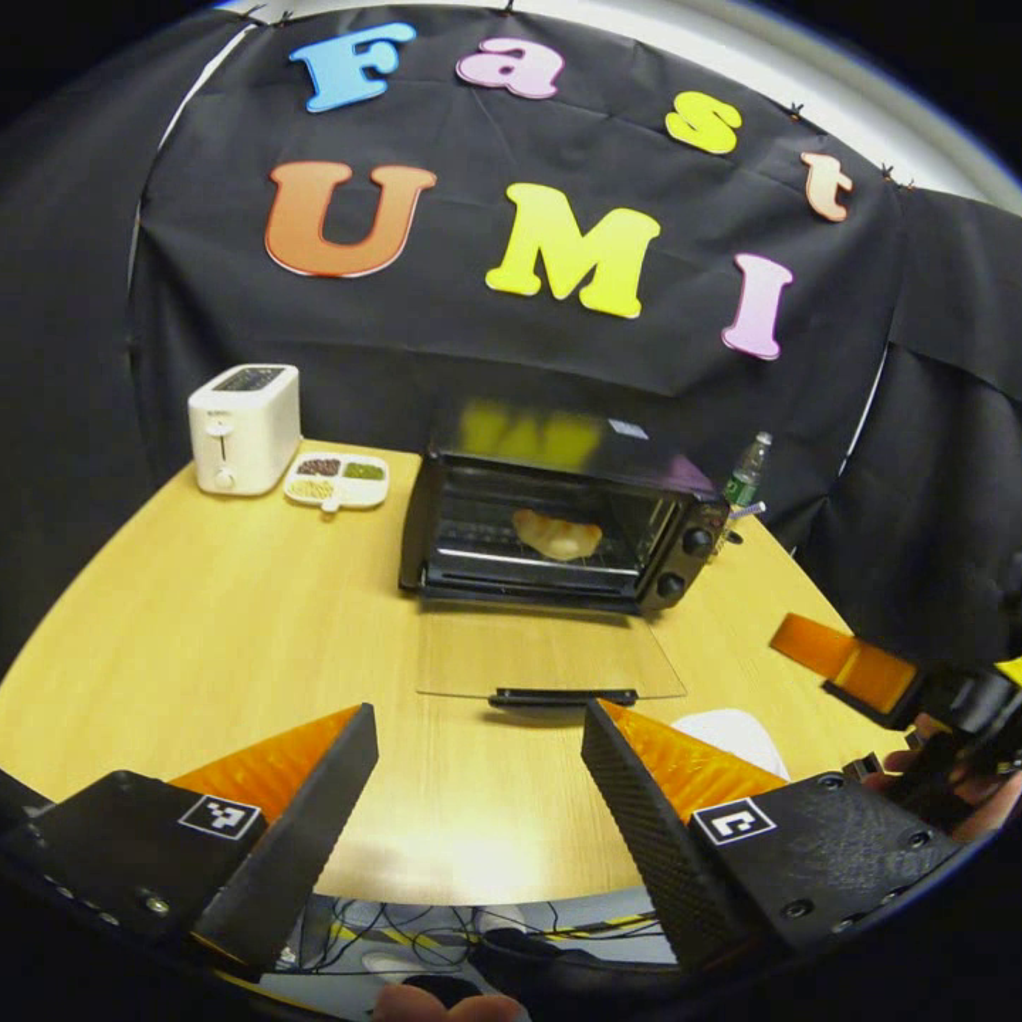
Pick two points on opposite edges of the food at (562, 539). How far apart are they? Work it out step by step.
Real size ≈ 9.4 cm
Opposite edges: (514, 528), (597, 547)
Size in the image = sqrt((597 - 514)^2 + (547 - 528)^2) = 85 px
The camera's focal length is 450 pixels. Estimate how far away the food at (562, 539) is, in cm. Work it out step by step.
Depth = focal length * real size / size in the image = 450 * 9.4 / 85 = 49.8 cm
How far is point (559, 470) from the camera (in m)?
0.39
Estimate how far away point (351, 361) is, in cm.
75.0
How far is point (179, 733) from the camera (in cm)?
25.5
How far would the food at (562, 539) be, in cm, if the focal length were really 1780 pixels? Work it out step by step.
Depth = focal length * real size / size in the image = 1780 * 9.4 / 85 = 196.8 cm
